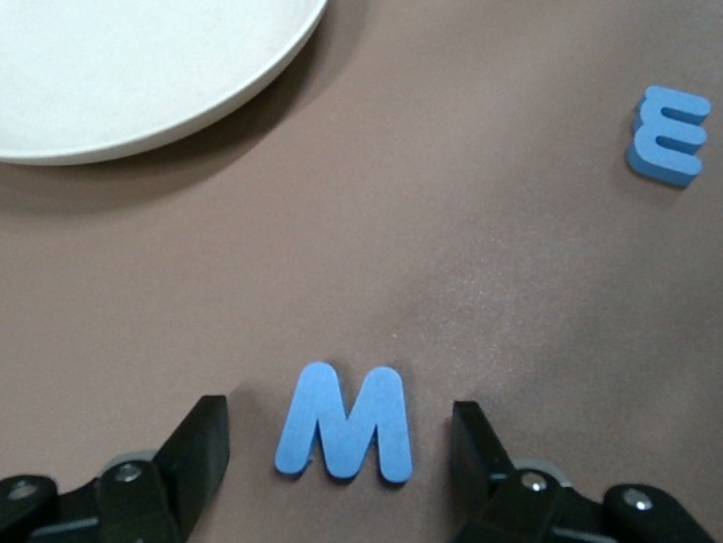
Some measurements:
<question>sideways + vertical offset from gripper axis to the cream plate at (261, 35)
A: right by 1.4 inches; down by 5.7 inches B: right by 1.4 inches; up by 5.7 inches C: left by 1.4 inches; down by 5.7 inches D: left by 1.4 inches; up by 5.7 inches</question>
<answer>D</answer>
<question>Determine the axial distance between the fingertips and the cream plate at (261, 35).
A: 5.1 inches B: 2.7 inches</question>
<answer>B</answer>
